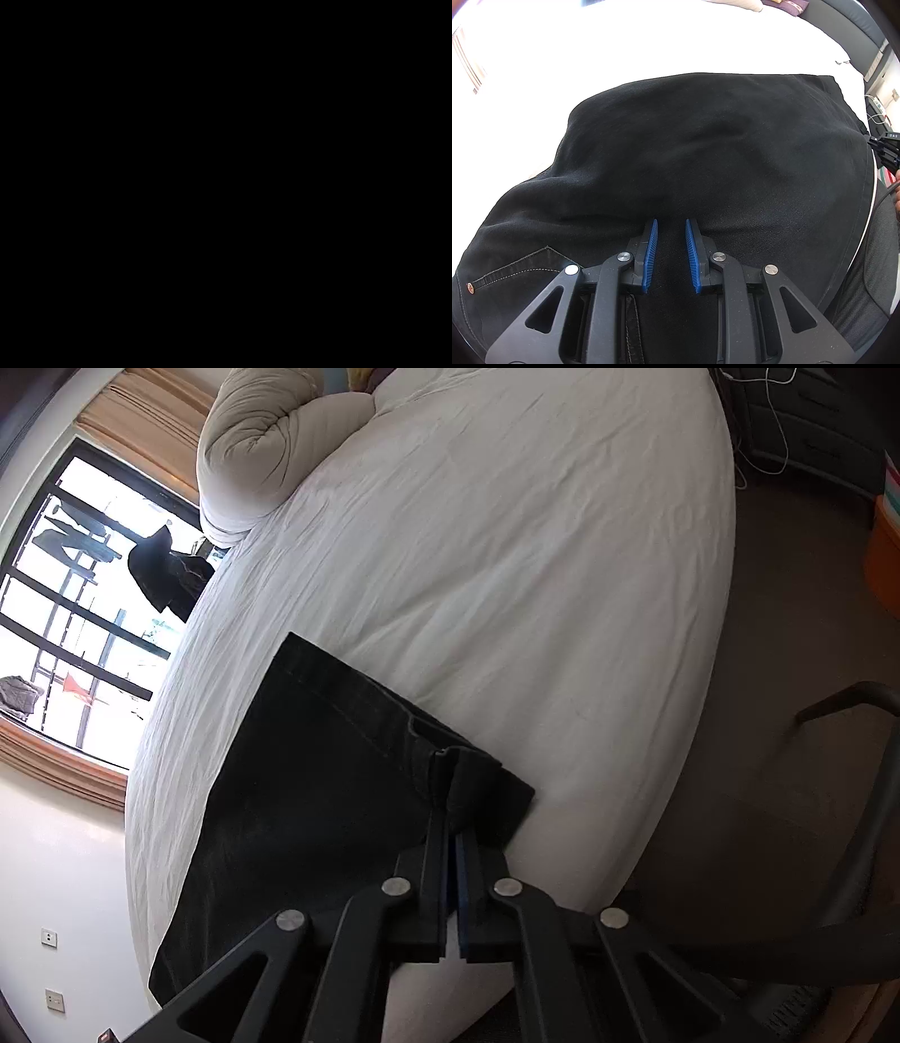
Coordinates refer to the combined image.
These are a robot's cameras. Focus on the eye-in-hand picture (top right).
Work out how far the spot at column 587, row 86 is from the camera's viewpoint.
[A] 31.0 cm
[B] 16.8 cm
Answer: [B] 16.8 cm
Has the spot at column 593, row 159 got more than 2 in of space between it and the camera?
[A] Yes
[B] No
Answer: [A] Yes
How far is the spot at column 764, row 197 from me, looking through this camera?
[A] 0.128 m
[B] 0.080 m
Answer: [A] 0.128 m
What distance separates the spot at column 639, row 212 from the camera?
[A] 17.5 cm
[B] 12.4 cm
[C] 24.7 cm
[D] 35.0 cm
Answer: [B] 12.4 cm
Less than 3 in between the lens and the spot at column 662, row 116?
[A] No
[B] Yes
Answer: [A] No
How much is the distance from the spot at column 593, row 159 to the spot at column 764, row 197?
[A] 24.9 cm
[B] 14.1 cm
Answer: [B] 14.1 cm
